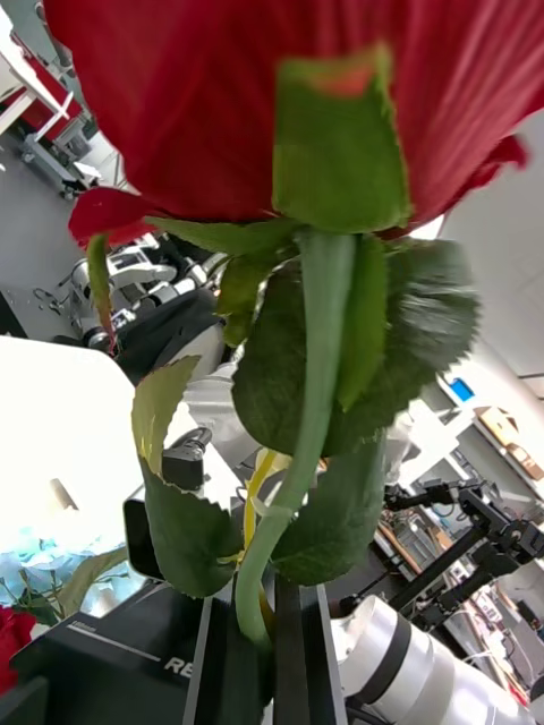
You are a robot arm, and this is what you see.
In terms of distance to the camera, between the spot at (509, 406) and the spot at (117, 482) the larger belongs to the spot at (509, 406).
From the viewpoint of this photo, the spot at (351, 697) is 0.286 m away.
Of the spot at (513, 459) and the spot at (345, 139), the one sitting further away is the spot at (513, 459).
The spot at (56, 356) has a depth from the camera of 0.798 m.
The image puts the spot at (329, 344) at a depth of 0.068 m.
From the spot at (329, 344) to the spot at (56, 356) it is 0.829 m.
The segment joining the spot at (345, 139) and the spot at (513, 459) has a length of 5.766 m.
